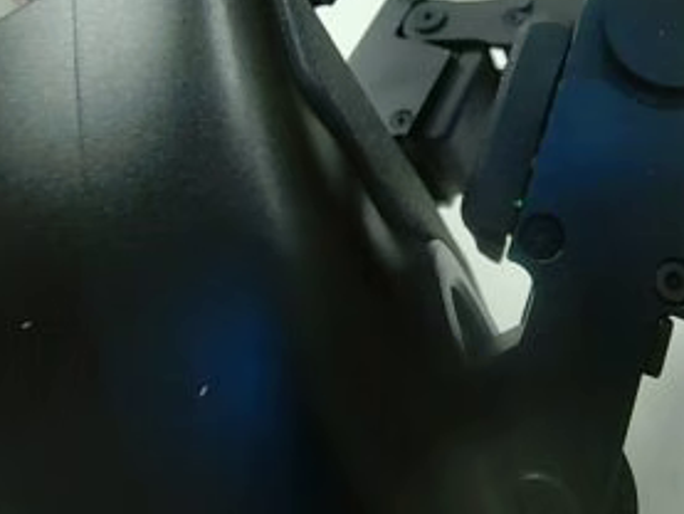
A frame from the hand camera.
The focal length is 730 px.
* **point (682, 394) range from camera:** 15.8 cm
